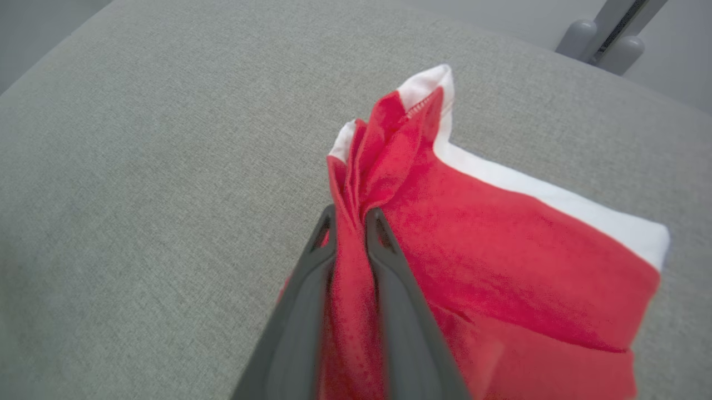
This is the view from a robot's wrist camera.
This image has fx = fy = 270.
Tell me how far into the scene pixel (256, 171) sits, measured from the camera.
I'd say 7.7in.
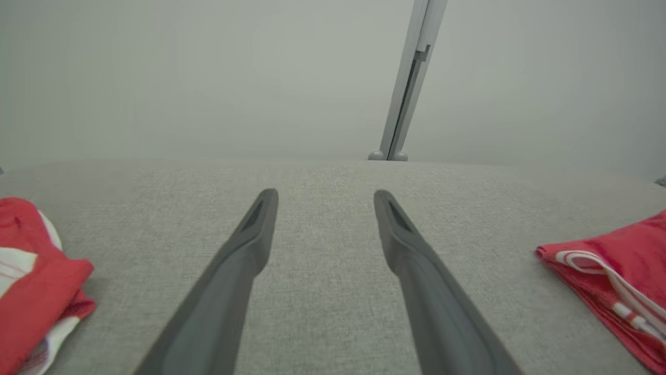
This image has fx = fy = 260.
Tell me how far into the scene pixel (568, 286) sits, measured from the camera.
I'd say 7.7in.
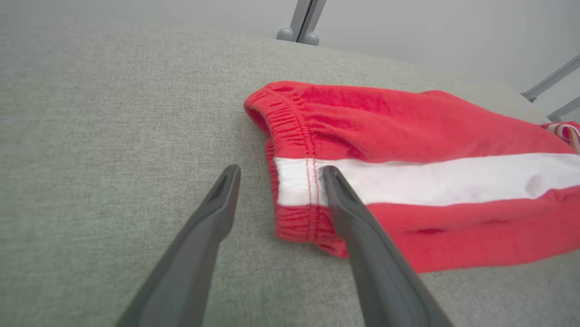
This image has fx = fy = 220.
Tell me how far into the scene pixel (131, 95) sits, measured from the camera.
I'd say 5.9in.
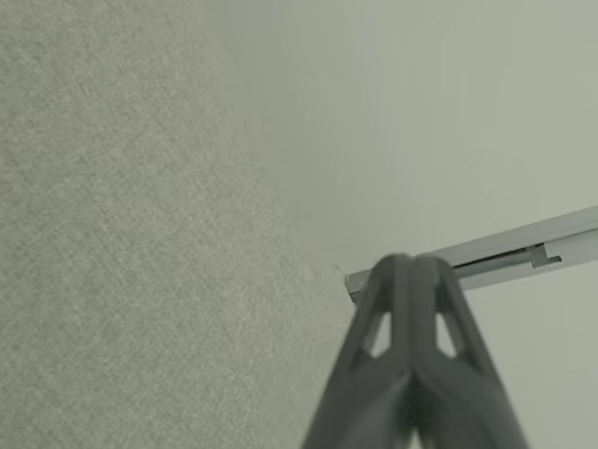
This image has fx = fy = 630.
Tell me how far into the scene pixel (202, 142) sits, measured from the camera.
I'd say 13.0in.
